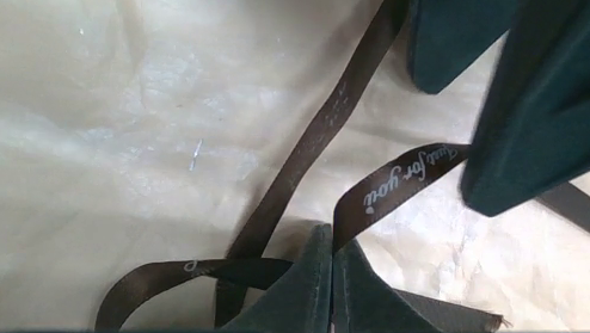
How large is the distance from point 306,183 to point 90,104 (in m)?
0.058

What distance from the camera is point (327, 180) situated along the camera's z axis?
0.146 meters

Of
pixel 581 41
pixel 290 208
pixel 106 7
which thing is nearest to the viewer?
pixel 581 41

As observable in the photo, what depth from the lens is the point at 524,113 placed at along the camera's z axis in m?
0.087

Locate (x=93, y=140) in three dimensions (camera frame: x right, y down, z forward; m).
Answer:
(-0.048, -0.006, 0.128)

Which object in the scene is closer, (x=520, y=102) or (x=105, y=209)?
(x=520, y=102)

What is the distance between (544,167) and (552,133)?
0.012 metres

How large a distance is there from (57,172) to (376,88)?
0.278ft

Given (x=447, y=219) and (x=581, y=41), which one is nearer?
(x=581, y=41)

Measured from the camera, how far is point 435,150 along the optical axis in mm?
128

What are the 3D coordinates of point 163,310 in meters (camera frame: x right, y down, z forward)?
(-0.032, 0.036, 0.131)

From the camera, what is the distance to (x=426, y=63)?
5.46 inches

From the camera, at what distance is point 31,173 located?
123mm

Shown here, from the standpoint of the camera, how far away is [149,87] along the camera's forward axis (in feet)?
0.426

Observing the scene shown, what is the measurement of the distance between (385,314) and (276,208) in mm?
64

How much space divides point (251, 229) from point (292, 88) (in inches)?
1.57

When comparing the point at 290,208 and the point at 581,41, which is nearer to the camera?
the point at 581,41

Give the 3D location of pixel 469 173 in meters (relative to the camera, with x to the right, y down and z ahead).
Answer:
(0.038, 0.002, 0.108)

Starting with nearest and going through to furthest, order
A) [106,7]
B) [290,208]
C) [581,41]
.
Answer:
[581,41] < [106,7] < [290,208]

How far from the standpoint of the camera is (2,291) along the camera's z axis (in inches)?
4.80

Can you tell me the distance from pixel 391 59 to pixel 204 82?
2.05 inches

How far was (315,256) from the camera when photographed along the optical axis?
4.61 inches

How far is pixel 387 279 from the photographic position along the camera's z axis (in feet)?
0.511
